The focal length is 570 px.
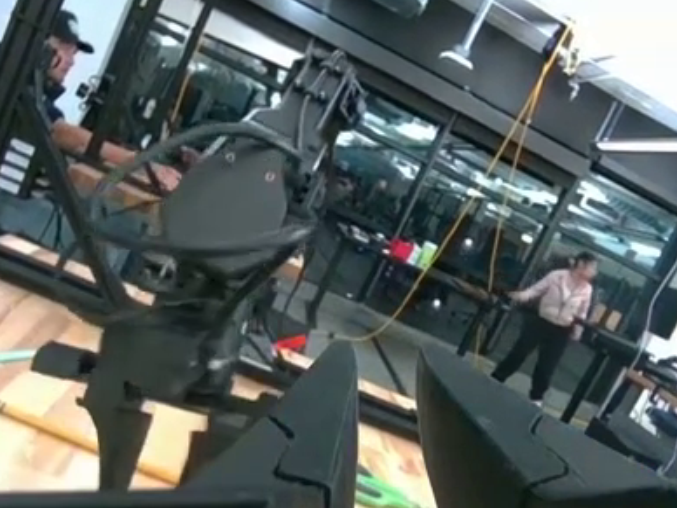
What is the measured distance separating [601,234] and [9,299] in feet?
15.533

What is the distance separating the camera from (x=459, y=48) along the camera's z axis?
4.355m

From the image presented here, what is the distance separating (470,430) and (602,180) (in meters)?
5.049

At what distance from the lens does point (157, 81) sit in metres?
3.476

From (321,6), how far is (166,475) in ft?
14.059

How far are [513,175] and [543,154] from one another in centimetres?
28.5

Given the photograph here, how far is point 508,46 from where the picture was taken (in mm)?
4372

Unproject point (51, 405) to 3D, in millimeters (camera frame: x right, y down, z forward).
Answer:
(-262, 139, 516)

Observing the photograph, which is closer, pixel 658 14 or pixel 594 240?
pixel 658 14

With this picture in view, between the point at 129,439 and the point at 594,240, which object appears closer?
the point at 129,439

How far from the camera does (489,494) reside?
7.1 centimetres

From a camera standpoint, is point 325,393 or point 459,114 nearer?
point 325,393

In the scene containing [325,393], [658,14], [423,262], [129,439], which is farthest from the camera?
[423,262]

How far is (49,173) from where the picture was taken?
715mm

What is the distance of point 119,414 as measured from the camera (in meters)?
0.339

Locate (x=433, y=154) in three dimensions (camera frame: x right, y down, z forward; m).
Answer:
(0.746, -0.777, 4.471)

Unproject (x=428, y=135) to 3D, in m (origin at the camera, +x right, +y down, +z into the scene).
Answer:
(0.702, -0.923, 4.452)

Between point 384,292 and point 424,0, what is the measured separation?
7.033ft

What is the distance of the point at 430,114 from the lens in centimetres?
443.6

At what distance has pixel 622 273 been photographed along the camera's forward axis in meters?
4.690

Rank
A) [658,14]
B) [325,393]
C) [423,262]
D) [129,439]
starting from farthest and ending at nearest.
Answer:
[423,262] > [658,14] > [129,439] > [325,393]

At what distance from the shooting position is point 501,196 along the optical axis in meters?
4.557

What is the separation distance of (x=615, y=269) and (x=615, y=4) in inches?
84.11
